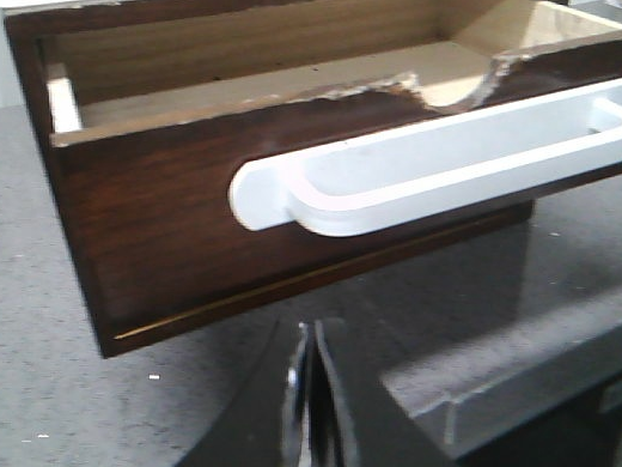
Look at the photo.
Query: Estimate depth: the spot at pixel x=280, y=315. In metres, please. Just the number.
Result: 0.410
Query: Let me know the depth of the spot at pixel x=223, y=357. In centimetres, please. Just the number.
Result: 37.9
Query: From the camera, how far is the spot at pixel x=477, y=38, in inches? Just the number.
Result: 18.3
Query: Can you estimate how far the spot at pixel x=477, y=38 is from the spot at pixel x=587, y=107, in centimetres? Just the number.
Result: 22.3
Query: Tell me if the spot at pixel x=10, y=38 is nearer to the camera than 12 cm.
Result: no
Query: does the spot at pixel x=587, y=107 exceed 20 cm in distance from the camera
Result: yes
